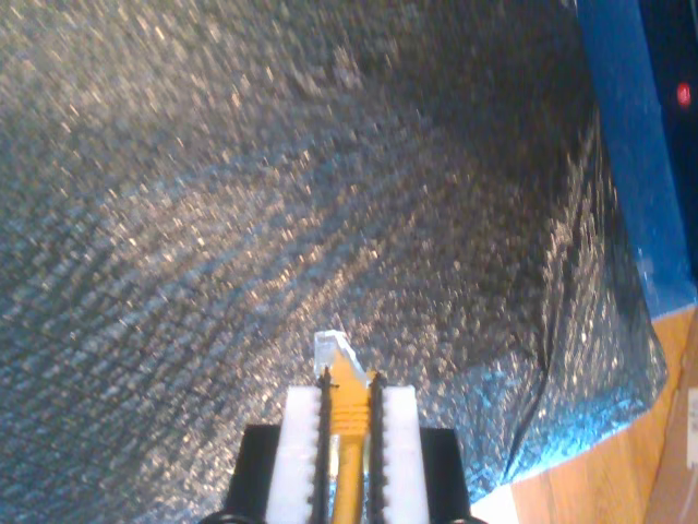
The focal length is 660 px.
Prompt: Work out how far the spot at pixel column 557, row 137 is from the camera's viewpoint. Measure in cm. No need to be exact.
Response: Depth: 42 centimetres.

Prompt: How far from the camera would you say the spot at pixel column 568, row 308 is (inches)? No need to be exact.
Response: Around 16 inches.

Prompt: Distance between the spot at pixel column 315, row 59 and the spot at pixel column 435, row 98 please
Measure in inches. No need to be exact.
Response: Straight line: 3 inches.

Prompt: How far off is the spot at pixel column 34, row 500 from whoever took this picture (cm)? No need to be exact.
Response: 31 centimetres from the camera.

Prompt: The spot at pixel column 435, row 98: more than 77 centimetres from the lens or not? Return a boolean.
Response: false

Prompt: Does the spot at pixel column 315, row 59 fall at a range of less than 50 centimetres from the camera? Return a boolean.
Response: true

